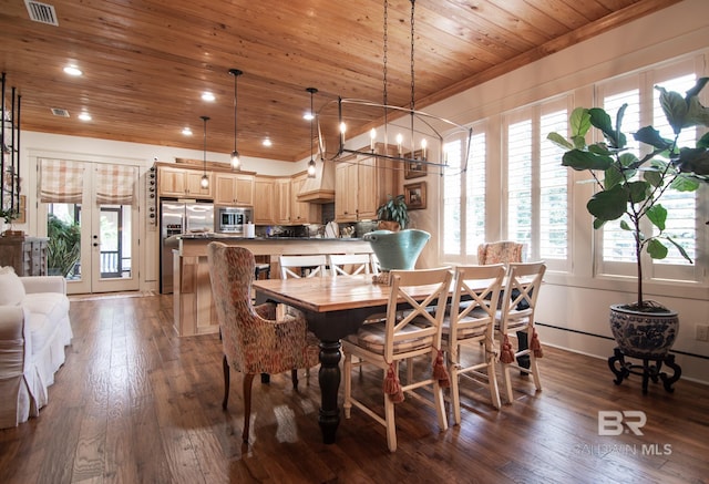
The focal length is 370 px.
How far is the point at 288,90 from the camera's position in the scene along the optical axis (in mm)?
4621

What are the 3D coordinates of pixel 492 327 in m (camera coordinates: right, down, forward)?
(0.89, 0.55, 2.35)

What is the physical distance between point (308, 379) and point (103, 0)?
132 inches

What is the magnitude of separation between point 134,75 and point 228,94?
1.05m

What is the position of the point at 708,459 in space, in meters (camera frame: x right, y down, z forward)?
(1.72, 1.06, 1.78)

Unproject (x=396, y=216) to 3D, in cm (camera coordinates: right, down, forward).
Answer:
(56, -34, 494)

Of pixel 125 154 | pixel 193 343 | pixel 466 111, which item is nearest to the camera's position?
pixel 193 343

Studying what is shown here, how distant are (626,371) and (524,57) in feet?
10.1

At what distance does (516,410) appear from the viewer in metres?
2.29

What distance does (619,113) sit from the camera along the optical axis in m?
2.56

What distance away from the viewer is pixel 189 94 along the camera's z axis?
4.72 meters

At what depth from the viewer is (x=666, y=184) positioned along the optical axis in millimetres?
2709

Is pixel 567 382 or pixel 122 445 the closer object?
pixel 122 445

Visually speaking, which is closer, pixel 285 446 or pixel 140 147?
pixel 285 446

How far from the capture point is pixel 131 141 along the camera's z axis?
6781 millimetres

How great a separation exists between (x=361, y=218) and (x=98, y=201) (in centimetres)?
485

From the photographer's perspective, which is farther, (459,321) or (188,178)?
(188,178)

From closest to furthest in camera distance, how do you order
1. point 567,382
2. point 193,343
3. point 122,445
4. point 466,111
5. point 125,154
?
point 122,445, point 567,382, point 193,343, point 466,111, point 125,154

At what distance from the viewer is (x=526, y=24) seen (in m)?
3.27

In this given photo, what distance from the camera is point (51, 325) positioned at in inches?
104

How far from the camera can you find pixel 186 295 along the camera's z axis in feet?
12.8

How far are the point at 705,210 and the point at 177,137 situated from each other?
7357 mm

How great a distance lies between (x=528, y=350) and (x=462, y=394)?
57cm
